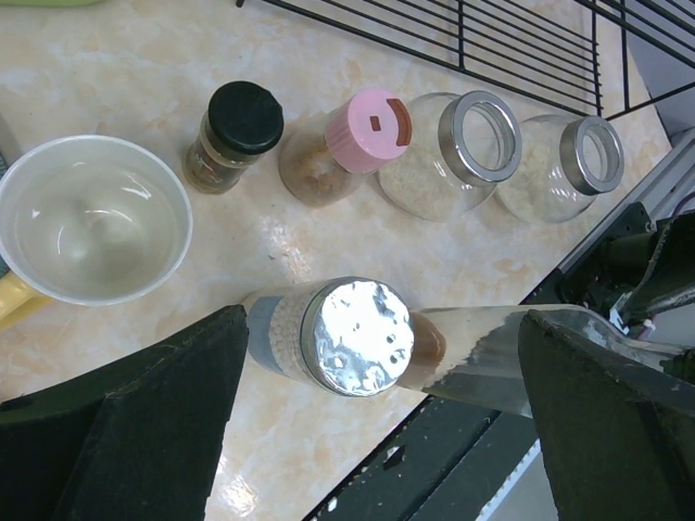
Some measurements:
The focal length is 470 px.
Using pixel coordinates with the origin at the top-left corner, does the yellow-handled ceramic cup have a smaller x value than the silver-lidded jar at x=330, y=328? Yes
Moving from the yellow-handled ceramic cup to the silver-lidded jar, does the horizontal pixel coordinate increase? Yes
